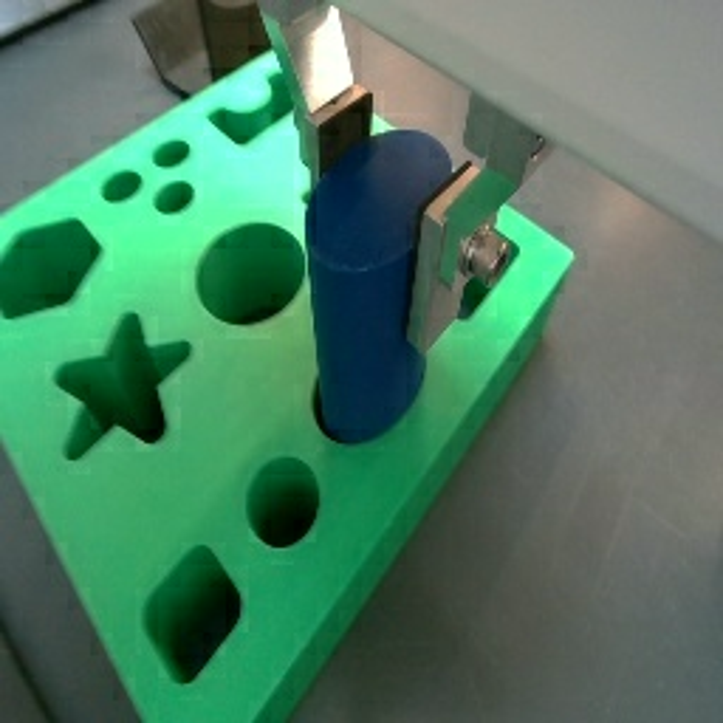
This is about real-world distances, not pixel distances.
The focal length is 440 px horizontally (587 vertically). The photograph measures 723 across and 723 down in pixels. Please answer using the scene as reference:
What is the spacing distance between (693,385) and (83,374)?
1.011ft

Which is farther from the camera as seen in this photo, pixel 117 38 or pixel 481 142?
pixel 117 38

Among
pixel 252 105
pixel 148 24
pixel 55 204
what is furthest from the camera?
pixel 148 24

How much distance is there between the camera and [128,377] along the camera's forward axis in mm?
199

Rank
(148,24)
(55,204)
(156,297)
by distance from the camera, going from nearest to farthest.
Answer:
(156,297) < (55,204) < (148,24)

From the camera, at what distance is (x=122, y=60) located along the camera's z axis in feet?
1.291

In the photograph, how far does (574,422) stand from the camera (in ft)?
0.756

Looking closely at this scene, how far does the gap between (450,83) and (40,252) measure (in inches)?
12.70

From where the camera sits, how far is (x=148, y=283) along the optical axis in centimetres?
20.2

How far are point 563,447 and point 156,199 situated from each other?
0.231 meters

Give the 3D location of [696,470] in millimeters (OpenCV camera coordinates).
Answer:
(172, 40, 219)

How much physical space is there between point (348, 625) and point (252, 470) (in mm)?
62

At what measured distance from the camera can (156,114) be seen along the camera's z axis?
13.95 inches

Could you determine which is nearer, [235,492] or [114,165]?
[235,492]

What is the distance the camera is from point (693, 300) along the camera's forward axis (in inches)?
10.68

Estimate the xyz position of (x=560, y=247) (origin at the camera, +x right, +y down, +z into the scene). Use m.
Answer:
(0.104, -0.044, 0.220)

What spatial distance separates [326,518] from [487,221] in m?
0.090

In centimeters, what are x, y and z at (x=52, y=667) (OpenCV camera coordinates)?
(-12.0, 9.1, 17.6)

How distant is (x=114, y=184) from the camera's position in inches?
9.41

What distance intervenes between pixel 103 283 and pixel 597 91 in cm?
20.5

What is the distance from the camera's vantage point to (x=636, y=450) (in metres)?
0.224

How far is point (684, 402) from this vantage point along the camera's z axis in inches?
9.34

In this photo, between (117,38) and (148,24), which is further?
(117,38)
